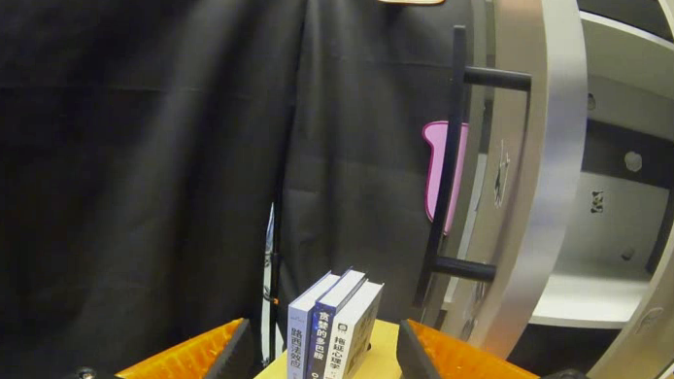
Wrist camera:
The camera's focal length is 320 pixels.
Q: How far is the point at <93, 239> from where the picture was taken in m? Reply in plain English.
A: 0.345 meters, roughly.
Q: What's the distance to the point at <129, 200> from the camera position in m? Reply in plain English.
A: Around 0.385 meters.
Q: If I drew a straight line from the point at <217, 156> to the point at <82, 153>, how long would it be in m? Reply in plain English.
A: The distance is about 0.237 meters.
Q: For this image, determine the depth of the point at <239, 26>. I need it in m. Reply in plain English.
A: The depth is 0.482 meters.
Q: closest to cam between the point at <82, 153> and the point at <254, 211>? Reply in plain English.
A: The point at <82, 153> is nearer the lens.
